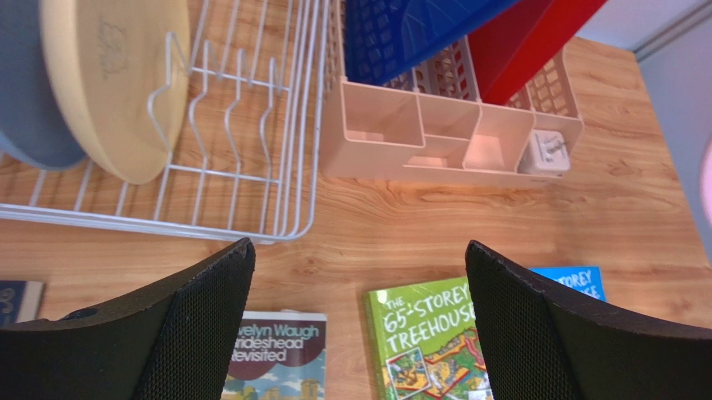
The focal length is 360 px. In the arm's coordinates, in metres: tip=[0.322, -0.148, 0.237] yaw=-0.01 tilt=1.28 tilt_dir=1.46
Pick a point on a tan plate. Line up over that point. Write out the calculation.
Tan plate: pixel (90, 82)
Spot straight below the gripper: (283, 305)
Gap right in the image ≈ -0.142 m
Gap up in the image ≈ 0.103 m
Image right, in the arm's axes = (cos(yaw), sin(yaw)) = (cos(-0.01), sin(-0.01)) = (1.000, -0.010)
Image up, in the arm's axes = (-sin(yaw), cos(yaw)) = (0.010, 1.000)
Move = gap right · image right + gap up · image up = -0.142 · (1.000, -0.010) + 0.103 · (0.010, 1.000) = (-0.141, 0.104) m
Goal = tip + move = (0.322, -0.148) + (-0.141, 0.104) = (0.181, -0.044) m
Distance to move = √((-0.141)² + 0.104²) = 0.175 m
Lined up to begin with (within 0.02 m)? 0.175 ≥ 0.02, so no
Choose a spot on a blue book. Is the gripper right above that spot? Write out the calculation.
Blue book: pixel (579, 278)
Spot straight below the gripper: (283, 305)
Gap right in the image ≈ 0.365 m
Gap up in the image ≈ 0.047 m
Image right, in the arm's axes = (cos(yaw), sin(yaw)) = (cos(-0.01), sin(-0.01)) = (1.000, -0.010)
Image up, in the arm's axes = (-sin(yaw), cos(yaw)) = (0.010, 1.000)
Move = gap right · image right + gap up · image up = 0.365 · (1.000, -0.010) + 0.047 · (0.010, 1.000) = (0.365, 0.043) m
Goal = tip + move = (0.322, -0.148) + (0.365, 0.043) = (0.687, -0.105) m
Distance to move = √(0.365² + 0.043²) = 0.368 m
Lined up (within 0.02 m)? 0.368 ≥ 0.02, so no
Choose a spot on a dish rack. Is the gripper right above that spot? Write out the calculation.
Dish rack: pixel (231, 192)
Spot straight below the gripper: (283, 305)
Gap right in the image ≈ -0.063 m
Gap up in the image ≈ 0.107 m
Image right, in the arm's axes = (cos(yaw), sin(yaw)) = (cos(-0.01), sin(-0.01)) = (1.000, -0.010)
Image up, in the arm's axes = (-sin(yaw), cos(yaw)) = (0.010, 1.000)
Move = gap right · image right + gap up · image up = -0.063 · (1.000, -0.010) + 0.107 · (0.010, 1.000) = (-0.062, 0.108) m
Goal = tip + move = (0.322, -0.148) + (-0.062, 0.108) = (0.260, -0.040) m
Distance to move = √((-0.062)² + 0.108²) = 0.125 m
Lined up (within 0.02 m)? 0.125 ≥ 0.02, so no
